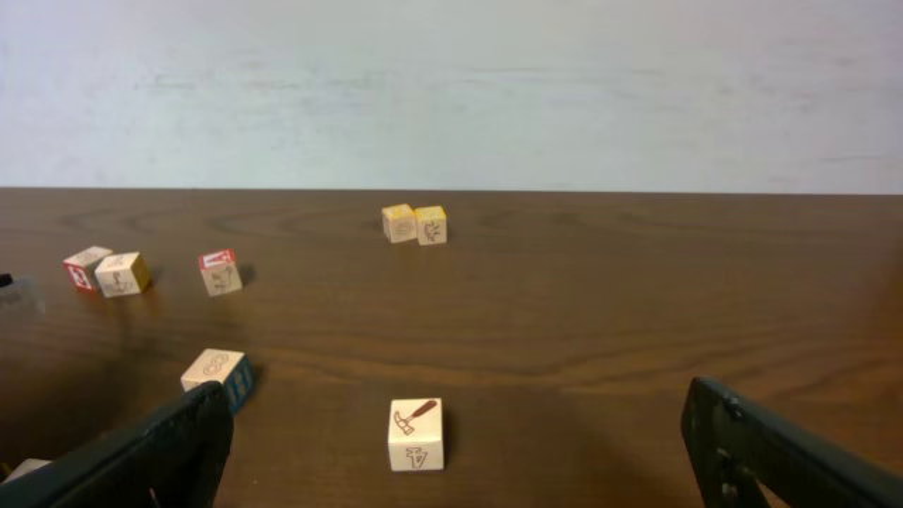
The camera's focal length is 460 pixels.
Suppose the small whitish printed cube @ (220, 366) and the whitish block @ (431, 213) were shifted, keeping their distances from the camera, so it looked straight through both. Which would be in front, the small whitish printed cube @ (220, 366) or the whitish block @ (431, 213)?
=> the small whitish printed cube
From the camera's view, is it false that the small whitish printed cube @ (220, 366) is to the right of the gripper?
=> yes
Applying a synthetic depth-of-field filter focused right near the lens, which would lose less detail, the whitish block @ (431, 213) or the small whitish printed cube @ (220, 366)?
=> the small whitish printed cube
Pulling the small whitish printed cube @ (220, 366) to centre it in the picture: is the trailing edge its right or left side?
=> left
